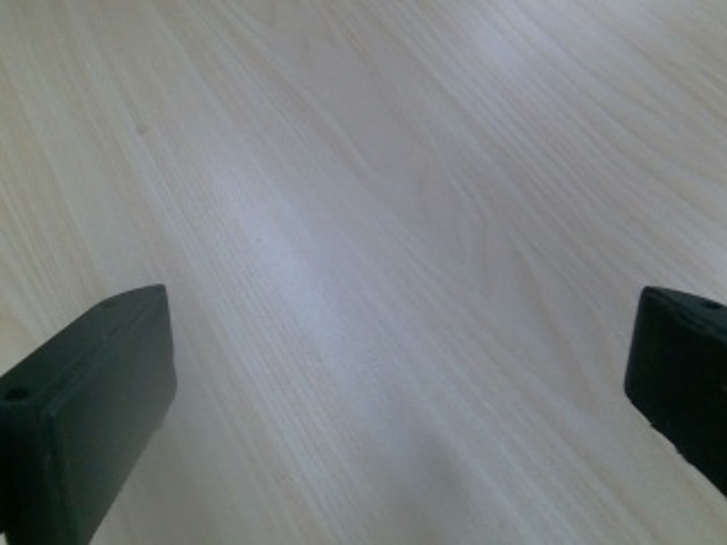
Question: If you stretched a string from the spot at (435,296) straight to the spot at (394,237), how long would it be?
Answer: 1.2 inches

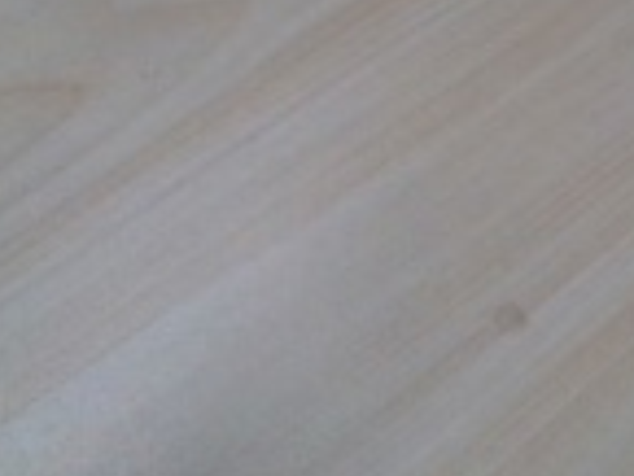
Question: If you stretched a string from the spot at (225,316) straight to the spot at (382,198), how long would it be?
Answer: 1.6 inches

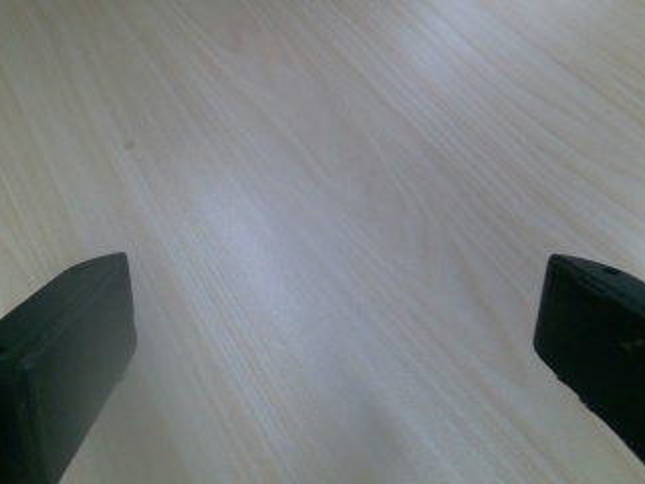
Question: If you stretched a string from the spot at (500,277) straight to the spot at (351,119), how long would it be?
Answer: 4.5 inches

